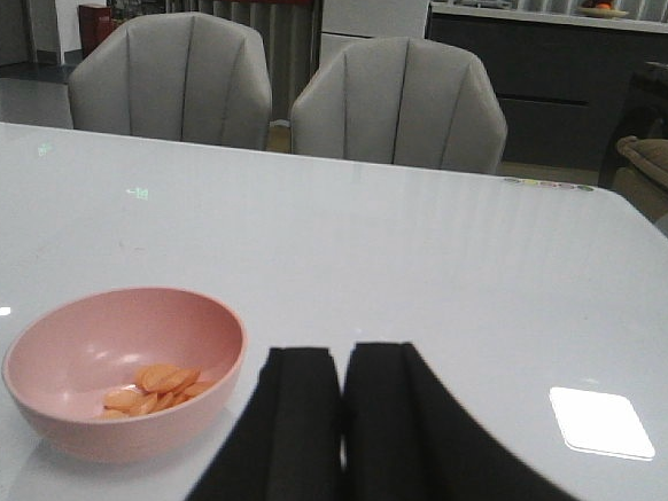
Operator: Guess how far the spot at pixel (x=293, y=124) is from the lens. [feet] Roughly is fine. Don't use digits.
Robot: Four feet.
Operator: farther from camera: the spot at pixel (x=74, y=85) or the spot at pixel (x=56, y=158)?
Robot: The spot at pixel (x=74, y=85).
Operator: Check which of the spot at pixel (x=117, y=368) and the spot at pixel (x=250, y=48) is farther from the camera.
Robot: The spot at pixel (x=250, y=48).
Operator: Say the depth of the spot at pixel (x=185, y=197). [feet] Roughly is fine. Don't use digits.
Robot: Two feet.
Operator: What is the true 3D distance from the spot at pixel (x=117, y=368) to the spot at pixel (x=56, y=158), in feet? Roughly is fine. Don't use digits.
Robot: Two feet.
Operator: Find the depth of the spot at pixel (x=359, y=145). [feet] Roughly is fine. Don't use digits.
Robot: Four feet.
